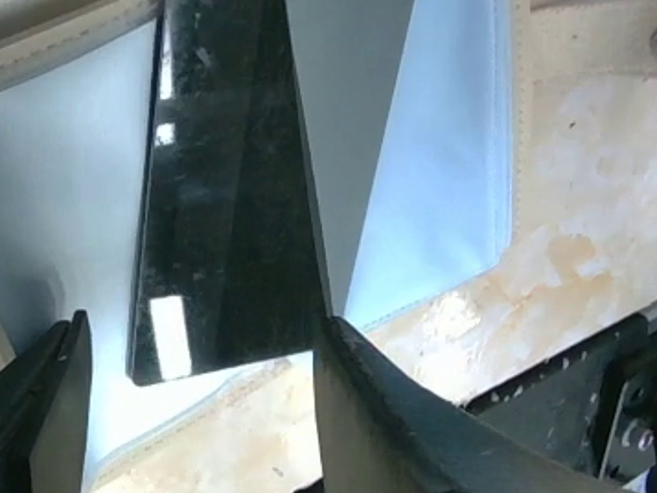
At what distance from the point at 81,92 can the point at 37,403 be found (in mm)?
59

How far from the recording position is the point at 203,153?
5.87 inches

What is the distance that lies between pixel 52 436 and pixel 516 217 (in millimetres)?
172

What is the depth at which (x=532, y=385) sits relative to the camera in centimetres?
29.4

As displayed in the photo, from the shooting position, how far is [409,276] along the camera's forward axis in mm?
204

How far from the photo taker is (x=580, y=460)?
34.5cm

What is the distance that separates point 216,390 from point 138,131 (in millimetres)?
73

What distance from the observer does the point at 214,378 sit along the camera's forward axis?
7.26 inches

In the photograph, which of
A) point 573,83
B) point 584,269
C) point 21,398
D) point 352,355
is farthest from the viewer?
point 584,269

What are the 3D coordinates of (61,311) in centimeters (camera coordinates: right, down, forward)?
(-5.1, 1.3, 14.7)

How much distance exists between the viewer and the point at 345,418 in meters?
0.113

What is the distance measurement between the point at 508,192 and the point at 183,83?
11.0 centimetres

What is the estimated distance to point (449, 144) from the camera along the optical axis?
0.194m

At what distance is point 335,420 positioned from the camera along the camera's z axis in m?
0.120

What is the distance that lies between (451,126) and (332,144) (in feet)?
0.123

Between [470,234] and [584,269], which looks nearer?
[470,234]

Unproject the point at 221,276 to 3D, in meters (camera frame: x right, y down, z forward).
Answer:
(-0.022, 0.006, 0.163)

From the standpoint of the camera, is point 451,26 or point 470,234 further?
point 470,234

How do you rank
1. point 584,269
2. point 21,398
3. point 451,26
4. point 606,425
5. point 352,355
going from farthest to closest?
point 606,425 > point 584,269 > point 451,26 > point 352,355 > point 21,398

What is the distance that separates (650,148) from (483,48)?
114mm

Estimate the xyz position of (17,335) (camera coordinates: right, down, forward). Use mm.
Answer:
(-59, 17, 144)

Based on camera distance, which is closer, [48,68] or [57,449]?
[57,449]

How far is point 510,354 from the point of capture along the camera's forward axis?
27.8cm
